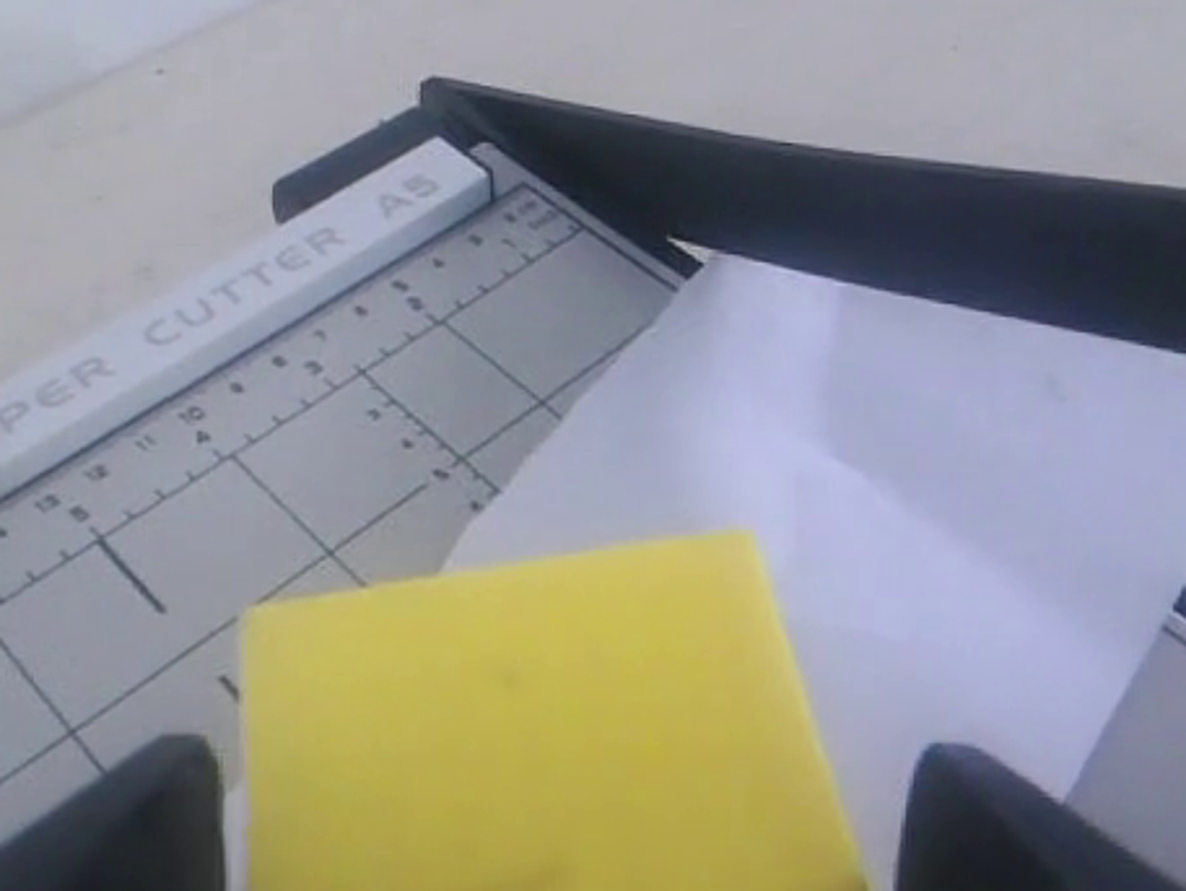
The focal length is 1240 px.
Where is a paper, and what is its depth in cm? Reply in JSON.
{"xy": [984, 500], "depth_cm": 21.3}
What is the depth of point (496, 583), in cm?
14.4
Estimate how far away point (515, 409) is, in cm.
23.9
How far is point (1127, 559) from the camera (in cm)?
20.5
